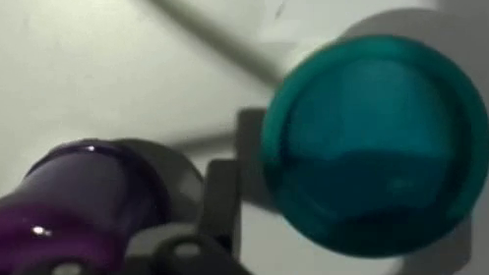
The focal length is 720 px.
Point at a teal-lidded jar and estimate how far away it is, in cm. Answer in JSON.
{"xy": [376, 144], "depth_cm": 16.2}
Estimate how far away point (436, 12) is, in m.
0.205
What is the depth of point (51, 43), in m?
0.210
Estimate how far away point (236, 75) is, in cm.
21.1
